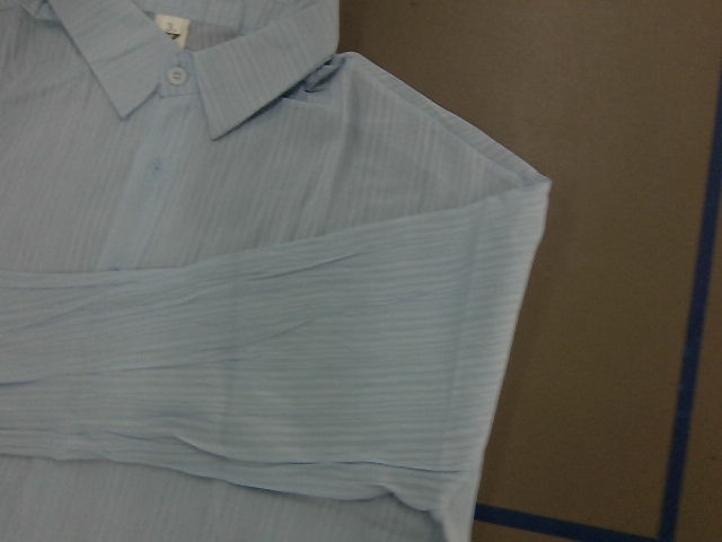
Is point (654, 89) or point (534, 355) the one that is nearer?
point (534, 355)

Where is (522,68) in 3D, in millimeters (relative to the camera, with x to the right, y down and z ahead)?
(112, -140, 363)

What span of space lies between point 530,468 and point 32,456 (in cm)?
31.0

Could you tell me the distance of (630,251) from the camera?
342 mm

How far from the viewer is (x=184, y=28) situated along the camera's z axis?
362 mm

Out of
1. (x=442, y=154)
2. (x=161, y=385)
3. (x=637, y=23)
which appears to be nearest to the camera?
(x=161, y=385)

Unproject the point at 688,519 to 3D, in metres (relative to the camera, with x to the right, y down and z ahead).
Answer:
(0.200, 0.153, 0.317)

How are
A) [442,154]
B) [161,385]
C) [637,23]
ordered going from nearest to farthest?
[161,385], [442,154], [637,23]

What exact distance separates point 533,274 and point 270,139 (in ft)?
0.637

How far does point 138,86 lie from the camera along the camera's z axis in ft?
1.179

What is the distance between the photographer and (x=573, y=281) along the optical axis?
1.114 feet

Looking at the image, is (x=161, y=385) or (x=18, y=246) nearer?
(x=161, y=385)

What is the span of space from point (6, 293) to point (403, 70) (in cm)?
30.4

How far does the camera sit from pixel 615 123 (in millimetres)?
355

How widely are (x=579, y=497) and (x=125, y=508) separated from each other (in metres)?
0.278

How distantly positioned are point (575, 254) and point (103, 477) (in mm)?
330

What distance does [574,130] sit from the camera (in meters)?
0.355

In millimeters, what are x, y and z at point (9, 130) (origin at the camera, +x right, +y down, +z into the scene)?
(-246, -97, 362)

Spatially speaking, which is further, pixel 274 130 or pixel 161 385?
pixel 274 130

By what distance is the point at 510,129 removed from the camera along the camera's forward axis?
1.165ft

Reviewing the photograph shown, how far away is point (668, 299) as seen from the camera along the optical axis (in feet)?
1.105

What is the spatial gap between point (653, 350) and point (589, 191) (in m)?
0.110

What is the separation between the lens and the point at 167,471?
316 mm
